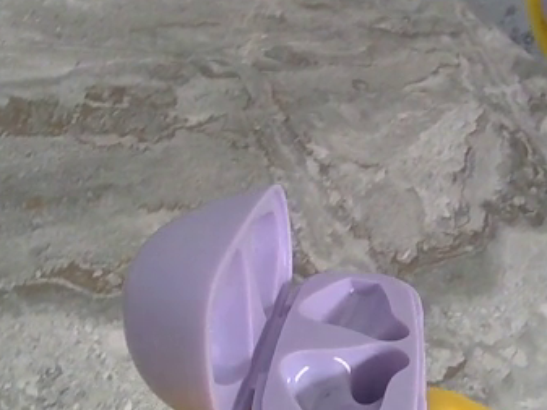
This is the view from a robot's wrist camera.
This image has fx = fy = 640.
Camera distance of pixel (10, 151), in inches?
11.6 in
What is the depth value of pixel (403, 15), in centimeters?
53.4 cm
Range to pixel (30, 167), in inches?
11.5 in
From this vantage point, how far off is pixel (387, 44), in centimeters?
48.9 cm
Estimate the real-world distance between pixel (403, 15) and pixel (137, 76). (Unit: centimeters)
27.0 cm
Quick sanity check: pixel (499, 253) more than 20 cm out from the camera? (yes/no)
yes
